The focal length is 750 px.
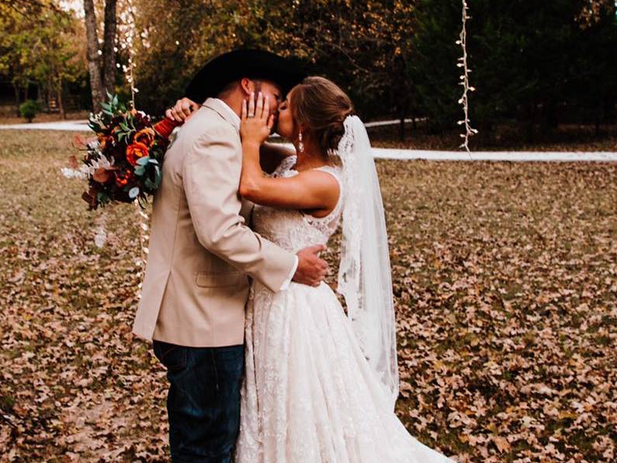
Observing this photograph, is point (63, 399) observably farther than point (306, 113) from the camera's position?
Yes

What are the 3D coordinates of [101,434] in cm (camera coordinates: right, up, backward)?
(-150, -147, -548)

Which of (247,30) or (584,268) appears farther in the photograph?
(247,30)

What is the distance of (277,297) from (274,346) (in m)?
0.22

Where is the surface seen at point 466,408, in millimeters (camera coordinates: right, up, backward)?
(1224, -1365, -5789)

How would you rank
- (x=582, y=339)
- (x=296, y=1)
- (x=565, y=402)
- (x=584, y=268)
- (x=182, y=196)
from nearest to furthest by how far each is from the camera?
(x=182, y=196), (x=565, y=402), (x=582, y=339), (x=584, y=268), (x=296, y=1)

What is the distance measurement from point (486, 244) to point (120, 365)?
21.5 feet

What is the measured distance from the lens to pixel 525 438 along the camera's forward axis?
5.28 m

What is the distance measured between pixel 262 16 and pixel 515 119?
9.65m

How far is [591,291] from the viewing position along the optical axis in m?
8.90

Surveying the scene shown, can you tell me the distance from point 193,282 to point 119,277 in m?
7.24

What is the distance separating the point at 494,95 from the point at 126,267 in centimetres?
1669

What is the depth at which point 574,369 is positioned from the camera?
6.55 meters

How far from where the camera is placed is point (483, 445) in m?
5.21

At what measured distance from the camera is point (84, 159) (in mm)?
3285

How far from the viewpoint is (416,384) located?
20.7 feet

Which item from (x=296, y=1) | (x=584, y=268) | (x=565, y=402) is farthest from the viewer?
(x=296, y=1)

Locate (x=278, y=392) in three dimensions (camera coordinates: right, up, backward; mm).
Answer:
(-134, -713, -3330)

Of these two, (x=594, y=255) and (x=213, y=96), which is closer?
(x=213, y=96)

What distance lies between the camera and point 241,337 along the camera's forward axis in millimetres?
3261

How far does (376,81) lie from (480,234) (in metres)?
16.0

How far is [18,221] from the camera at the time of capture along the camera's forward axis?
1413cm

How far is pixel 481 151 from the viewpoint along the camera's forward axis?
25.6m
